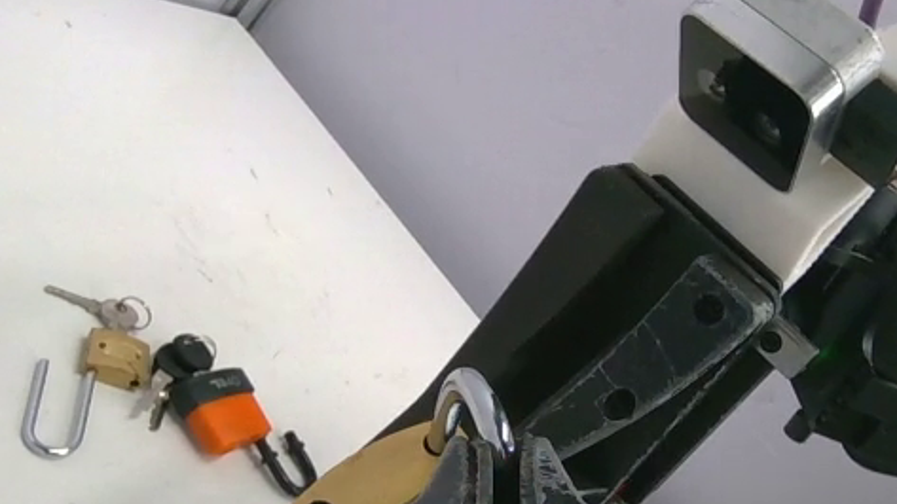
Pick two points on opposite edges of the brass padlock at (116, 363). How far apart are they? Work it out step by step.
Real size: about 2.9 cm
Edges: (111, 385), (124, 332)
Size in the image = sqrt((124 - 111)^2 + (385 - 332)^2) = 55 px
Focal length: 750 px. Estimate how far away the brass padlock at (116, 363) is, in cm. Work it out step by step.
Depth = focal length * real size / size in the image = 750 * 2.9 / 55 = 39.5 cm
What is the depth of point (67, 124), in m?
0.47
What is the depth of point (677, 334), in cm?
18.5
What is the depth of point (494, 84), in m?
0.73
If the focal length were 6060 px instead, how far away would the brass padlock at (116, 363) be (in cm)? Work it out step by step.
Depth = focal length * real size / size in the image = 6060 * 2.9 / 55 = 319.5 cm
